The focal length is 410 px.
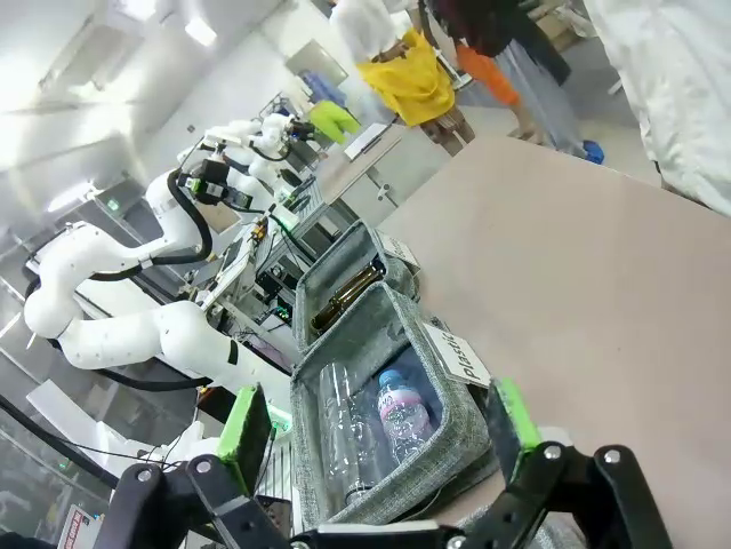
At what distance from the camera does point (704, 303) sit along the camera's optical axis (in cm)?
31.0

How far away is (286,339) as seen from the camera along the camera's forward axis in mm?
2384

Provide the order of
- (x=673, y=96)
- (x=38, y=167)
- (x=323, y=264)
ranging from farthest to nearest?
(x=38, y=167)
(x=323, y=264)
(x=673, y=96)

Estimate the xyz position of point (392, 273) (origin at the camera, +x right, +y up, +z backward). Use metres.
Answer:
(0.041, 0.016, -0.667)

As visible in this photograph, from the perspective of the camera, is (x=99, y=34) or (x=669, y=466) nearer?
(x=669, y=466)

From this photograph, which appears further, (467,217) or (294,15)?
(294,15)

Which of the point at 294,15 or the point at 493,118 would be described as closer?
the point at 493,118

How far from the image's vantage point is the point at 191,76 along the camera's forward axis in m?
4.121

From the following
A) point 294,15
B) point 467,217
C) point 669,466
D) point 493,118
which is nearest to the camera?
point 669,466

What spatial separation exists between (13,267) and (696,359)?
3.726 metres

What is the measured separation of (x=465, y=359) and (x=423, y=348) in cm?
7.4

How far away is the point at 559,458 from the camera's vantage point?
0.093 m

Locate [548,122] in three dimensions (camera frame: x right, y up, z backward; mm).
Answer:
(930, 823, -1883)

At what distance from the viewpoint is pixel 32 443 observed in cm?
183.3

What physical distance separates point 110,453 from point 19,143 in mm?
2284

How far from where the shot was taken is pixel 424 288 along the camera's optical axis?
0.701 meters

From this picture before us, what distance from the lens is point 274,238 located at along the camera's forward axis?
2263 mm

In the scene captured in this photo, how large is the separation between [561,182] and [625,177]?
0.401 ft

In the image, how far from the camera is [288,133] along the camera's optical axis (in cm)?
230.3

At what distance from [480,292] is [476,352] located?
109 mm

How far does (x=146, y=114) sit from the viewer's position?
3828mm

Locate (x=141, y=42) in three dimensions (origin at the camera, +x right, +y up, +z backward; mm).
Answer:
(-1753, 1871, -2515)

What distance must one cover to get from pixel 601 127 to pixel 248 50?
14.774 feet
